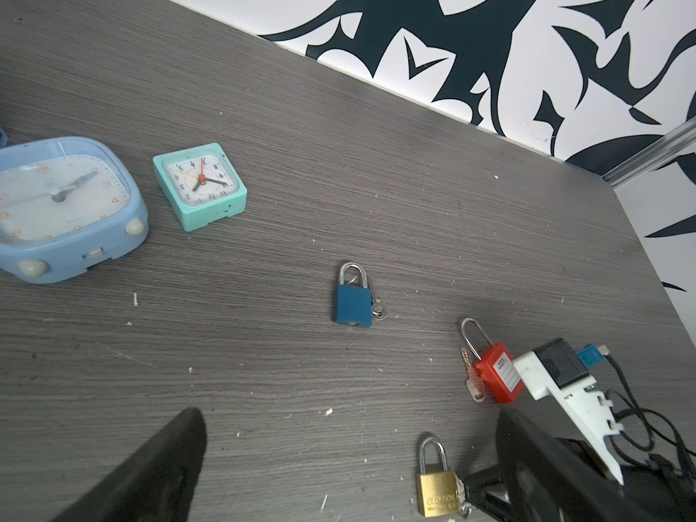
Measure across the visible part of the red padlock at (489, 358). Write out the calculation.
True size ≈ 4.2 cm
Edge pixels: (475, 368), (506, 348)
Size in pixels = √((506 − 475)² + (368 − 348)²) = 37 px
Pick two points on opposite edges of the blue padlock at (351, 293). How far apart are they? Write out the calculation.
True size ≈ 3.7 cm
Edge pixels: (335, 293), (371, 295)
Size in pixels = √((371 − 335)² + (295 − 293)²) = 36 px
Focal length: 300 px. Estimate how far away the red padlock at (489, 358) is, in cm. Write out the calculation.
Depth = focal length × true size ÷ size in pixels = 300 × 4.2 ÷ 37 = 34.1 cm
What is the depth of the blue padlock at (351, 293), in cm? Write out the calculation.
Depth = focal length × true size ÷ size in pixels = 300 × 3.7 ÷ 36 = 30.8 cm
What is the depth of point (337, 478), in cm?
23.7
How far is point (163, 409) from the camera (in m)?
0.213
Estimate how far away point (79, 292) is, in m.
0.222
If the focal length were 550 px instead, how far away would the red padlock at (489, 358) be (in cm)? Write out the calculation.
Depth = focal length × true size ÷ size in pixels = 550 × 4.2 ÷ 37 = 62.4 cm
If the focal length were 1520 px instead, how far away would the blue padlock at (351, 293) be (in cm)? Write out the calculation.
Depth = focal length × true size ÷ size in pixels = 1520 × 3.7 ÷ 36 = 156.2 cm
